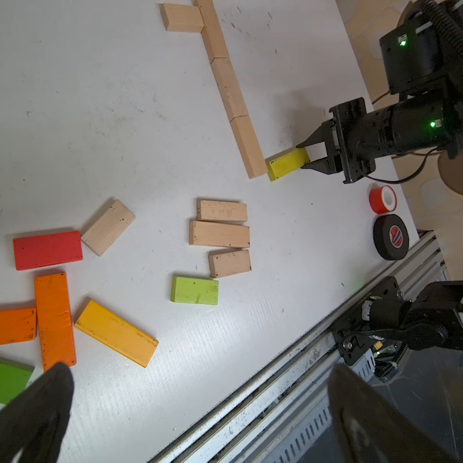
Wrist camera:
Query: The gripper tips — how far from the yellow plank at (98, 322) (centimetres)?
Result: It measures 21.1 centimetres.
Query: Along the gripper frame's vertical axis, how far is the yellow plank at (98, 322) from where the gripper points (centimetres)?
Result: The TCP, moving up or down in the gripper's frame to center on the yellow plank at (98, 322), needs to go 11.5 centimetres down.
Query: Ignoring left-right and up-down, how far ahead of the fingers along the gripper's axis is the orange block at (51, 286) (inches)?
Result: 5.7 inches along the approach axis.
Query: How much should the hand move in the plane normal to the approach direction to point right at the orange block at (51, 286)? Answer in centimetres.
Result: It's 15.0 centimetres left and 7.6 centimetres down in the gripper's frame.
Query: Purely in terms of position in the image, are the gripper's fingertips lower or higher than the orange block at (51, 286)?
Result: The gripper's fingertips are lower in the image.
